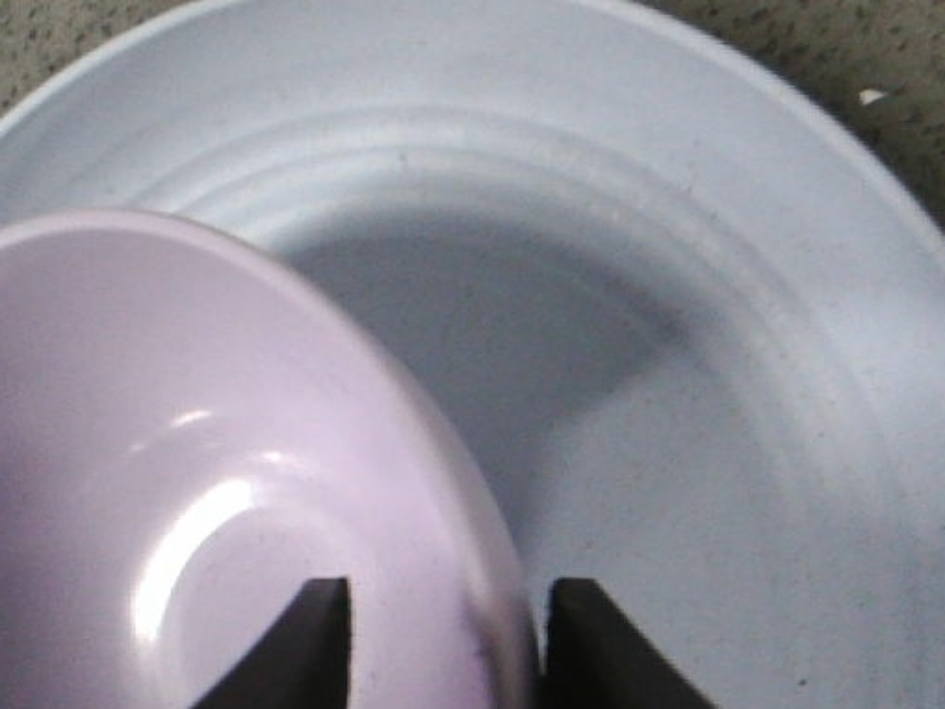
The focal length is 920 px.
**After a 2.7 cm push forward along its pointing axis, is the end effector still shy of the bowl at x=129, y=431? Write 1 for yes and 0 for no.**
1

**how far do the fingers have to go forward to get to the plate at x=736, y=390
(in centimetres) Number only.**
4.8

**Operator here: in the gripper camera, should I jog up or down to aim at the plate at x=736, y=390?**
up

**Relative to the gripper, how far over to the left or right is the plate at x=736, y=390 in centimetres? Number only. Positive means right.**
4.9

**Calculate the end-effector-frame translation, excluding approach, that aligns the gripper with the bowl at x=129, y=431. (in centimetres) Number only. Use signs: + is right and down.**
-5.9, -0.7

